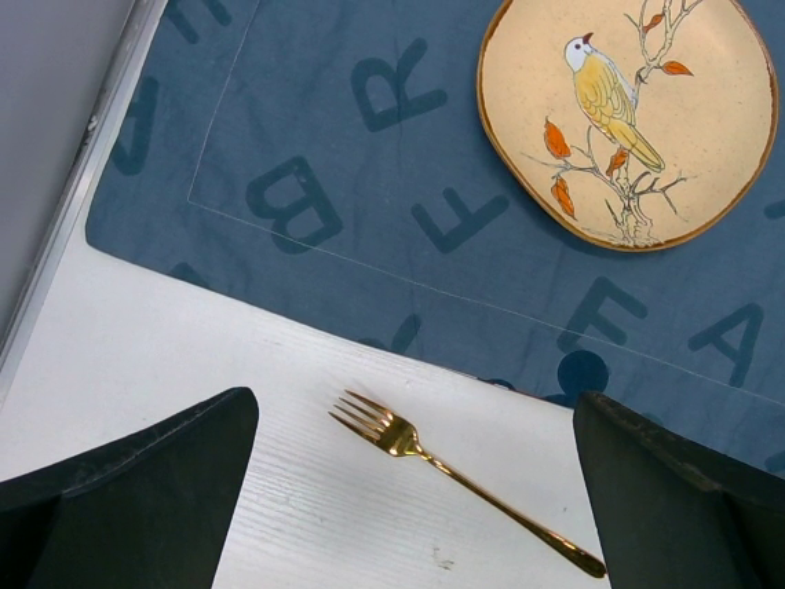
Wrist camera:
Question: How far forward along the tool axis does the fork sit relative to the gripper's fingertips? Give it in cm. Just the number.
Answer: 7.0

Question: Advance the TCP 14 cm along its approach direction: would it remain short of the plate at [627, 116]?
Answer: yes

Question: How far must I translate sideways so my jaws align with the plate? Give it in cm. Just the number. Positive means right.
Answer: +13.2

